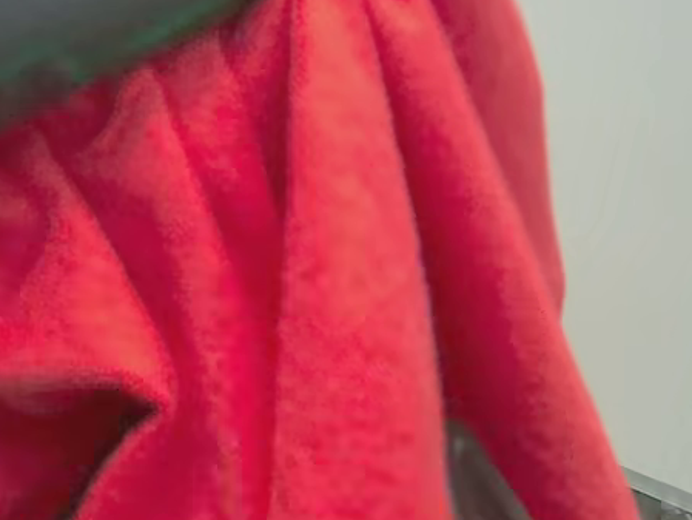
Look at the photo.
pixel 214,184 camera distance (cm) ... 9
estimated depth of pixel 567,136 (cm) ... 62
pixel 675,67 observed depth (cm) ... 56
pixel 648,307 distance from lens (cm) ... 62
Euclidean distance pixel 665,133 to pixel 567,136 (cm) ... 7
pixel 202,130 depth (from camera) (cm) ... 9
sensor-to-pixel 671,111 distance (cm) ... 57
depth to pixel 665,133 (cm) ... 57
